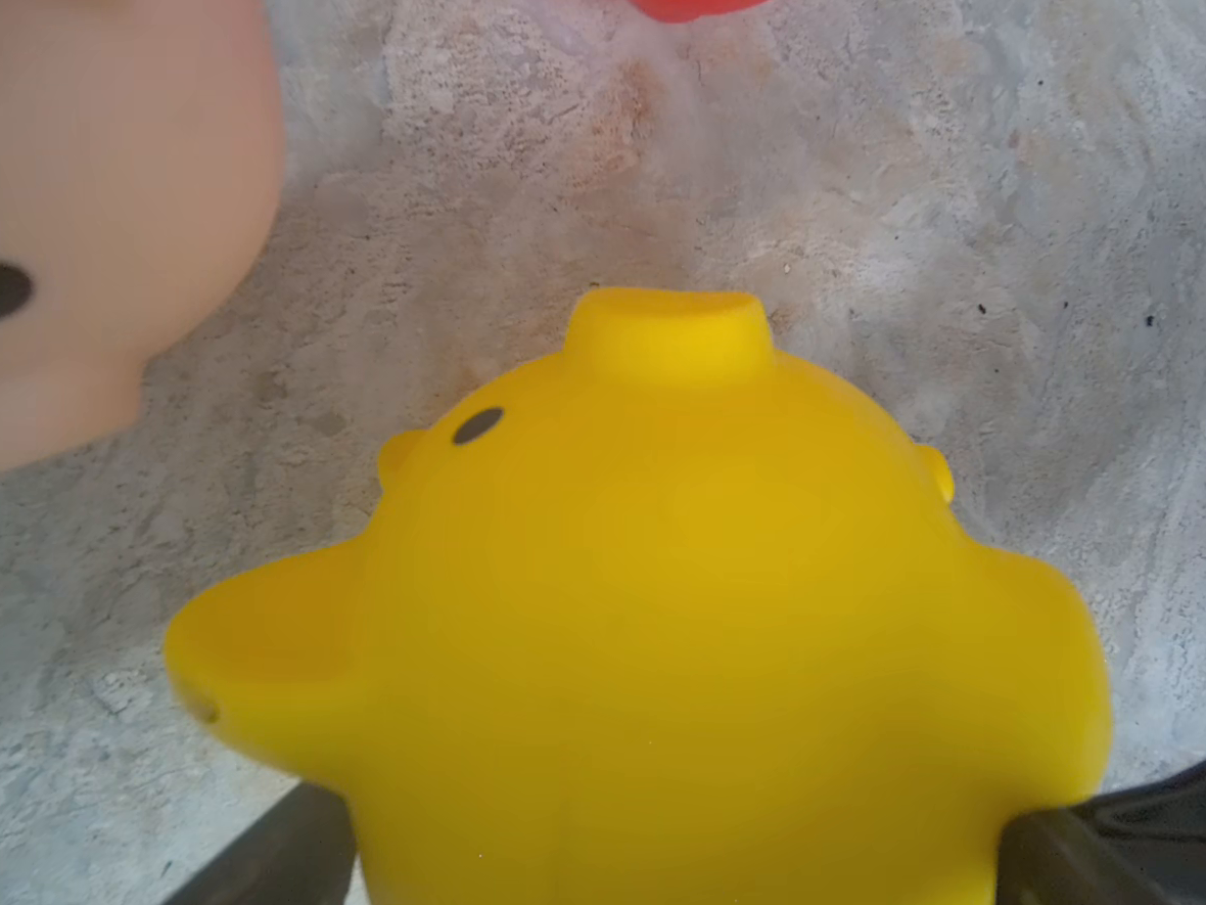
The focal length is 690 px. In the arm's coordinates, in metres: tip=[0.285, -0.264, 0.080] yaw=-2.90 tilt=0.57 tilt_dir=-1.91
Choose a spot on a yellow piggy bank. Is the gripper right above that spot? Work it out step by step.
Yellow piggy bank: pixel (665, 680)
Spot straight below the gripper: (661, 796)
Offset right in the picture: about -0.008 m
Offset up in the picture: about 0.024 m
Picture right, in the arm's axes = (cos(yaw), sin(yaw)) = (cos(-2.90), sin(-2.90)) = (-0.971, -0.239)
Picture up, in the arm's axes = (-sin(yaw), cos(yaw)) = (0.239, -0.971)
Move = offset right * picture right + offset up * picture up = -0.008 * (-0.971, -0.239) + 0.024 * (0.239, -0.971) = (0.014, -0.021) m
Target = tip + move = (0.285, -0.264) + (0.014, -0.021) = (0.299, -0.285) m
Length of the move = sqrt(0.014^2 + (-0.021)^2) = 0.025 m
Lined up (within 0.02 m)? 0.025 >= 0.02, so no
